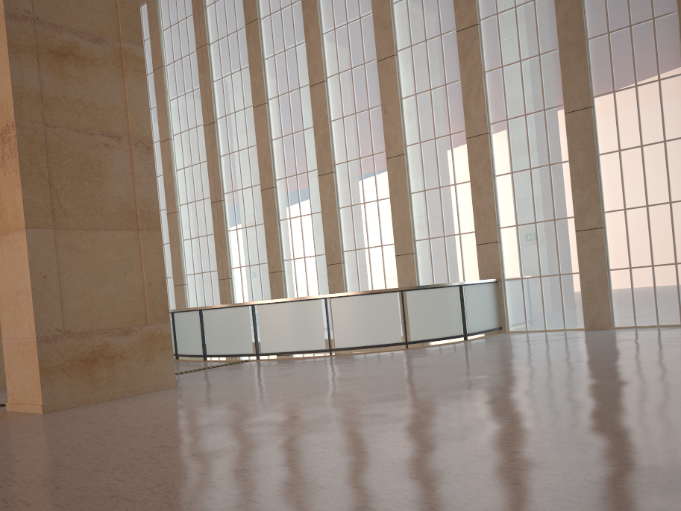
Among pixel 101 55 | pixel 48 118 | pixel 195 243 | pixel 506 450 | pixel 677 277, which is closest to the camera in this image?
pixel 506 450

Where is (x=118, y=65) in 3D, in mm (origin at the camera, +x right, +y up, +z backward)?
(-4798, 4106, -14692)

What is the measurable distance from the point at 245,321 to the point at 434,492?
592 inches

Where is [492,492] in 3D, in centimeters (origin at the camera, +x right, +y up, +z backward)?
(122, -190, -516)

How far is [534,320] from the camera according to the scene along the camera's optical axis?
20536 millimetres

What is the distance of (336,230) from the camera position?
1005 inches

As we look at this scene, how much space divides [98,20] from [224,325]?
9.43 metres

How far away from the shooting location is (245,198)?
29040mm

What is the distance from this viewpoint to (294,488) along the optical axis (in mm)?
5832

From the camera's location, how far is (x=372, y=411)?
931 cm

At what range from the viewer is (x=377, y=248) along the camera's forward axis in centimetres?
2446

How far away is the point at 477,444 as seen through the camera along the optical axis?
6799 mm

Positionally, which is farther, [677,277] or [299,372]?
[677,277]

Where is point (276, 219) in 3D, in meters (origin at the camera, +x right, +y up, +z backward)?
(-2.66, 1.47, -27.61)

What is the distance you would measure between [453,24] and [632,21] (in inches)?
229

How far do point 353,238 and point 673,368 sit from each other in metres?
15.6

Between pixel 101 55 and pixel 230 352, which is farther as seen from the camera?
pixel 230 352

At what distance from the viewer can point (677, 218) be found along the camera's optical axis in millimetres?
17906

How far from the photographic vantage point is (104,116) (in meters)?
14.3

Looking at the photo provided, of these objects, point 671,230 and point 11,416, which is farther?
point 671,230

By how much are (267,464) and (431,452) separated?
1.72 m

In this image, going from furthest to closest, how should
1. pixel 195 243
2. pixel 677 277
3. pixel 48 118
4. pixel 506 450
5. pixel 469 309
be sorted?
pixel 195 243 > pixel 469 309 > pixel 677 277 > pixel 48 118 > pixel 506 450

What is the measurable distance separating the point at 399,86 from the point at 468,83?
281 cm
